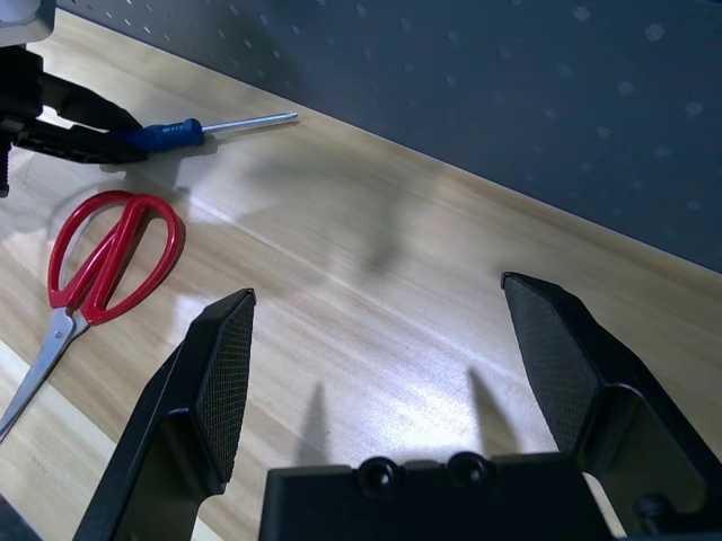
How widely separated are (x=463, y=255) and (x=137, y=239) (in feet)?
0.606

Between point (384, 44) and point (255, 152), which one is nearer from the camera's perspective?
point (384, 44)

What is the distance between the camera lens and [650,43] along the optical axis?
136mm

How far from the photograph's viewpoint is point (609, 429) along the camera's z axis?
81 millimetres

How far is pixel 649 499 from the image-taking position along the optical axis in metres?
0.065

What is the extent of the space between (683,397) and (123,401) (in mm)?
245

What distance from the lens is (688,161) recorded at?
0.534ft

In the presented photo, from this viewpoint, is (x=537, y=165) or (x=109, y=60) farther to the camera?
(x=109, y=60)

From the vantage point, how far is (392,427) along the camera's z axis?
0.614 ft

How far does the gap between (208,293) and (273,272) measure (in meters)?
0.036

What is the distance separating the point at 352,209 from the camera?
0.795ft

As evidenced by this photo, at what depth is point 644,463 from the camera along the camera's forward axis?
0.242 ft

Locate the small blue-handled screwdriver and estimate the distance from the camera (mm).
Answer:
[169,135], 277 mm

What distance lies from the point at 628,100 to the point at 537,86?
0.107 ft

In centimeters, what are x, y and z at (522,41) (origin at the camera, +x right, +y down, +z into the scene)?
(6.0, -8.2, 15.9)

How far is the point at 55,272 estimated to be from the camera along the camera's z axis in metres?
0.248

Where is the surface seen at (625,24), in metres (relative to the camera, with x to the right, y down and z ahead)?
(0.082, -0.075, 0.135)

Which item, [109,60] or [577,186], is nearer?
[577,186]
